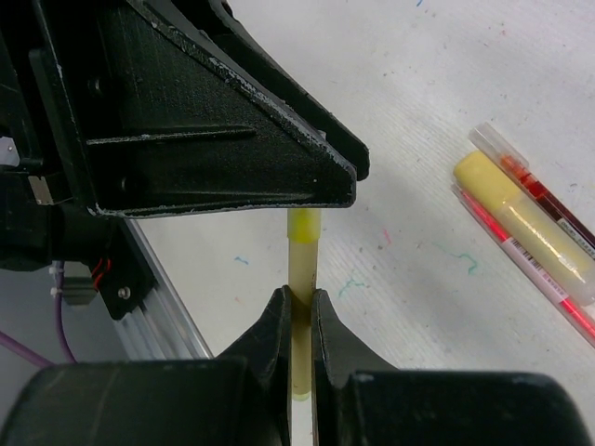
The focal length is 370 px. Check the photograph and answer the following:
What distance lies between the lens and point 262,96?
0.331ft

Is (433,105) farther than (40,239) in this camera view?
No

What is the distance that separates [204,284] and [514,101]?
30.8cm

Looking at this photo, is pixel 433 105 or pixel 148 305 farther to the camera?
pixel 148 305

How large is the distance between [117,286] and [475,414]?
43.6 centimetres

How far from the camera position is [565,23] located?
0.25 m

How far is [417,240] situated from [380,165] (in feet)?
0.22

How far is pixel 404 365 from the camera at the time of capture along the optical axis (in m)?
0.27

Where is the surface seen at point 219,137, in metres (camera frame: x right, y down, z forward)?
(-0.025, -0.027, 0.108)

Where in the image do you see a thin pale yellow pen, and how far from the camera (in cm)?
(299, 279), 13.7 cm

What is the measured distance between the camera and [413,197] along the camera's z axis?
28.1 centimetres

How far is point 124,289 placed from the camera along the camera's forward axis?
39.8 centimetres

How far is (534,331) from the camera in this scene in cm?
23.4

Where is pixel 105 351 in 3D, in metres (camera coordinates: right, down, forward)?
(-0.229, 0.141, 0.416)

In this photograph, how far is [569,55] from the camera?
24.6 centimetres

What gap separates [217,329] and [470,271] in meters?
0.23

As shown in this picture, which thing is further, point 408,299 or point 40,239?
point 40,239

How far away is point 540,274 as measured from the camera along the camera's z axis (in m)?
0.23
